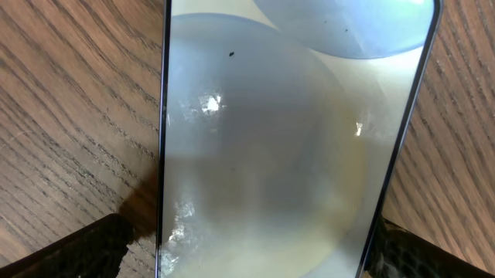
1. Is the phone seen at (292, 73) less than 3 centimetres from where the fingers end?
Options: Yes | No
No
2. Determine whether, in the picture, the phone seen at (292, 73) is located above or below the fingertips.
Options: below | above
above
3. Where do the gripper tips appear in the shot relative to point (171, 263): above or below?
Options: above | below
above
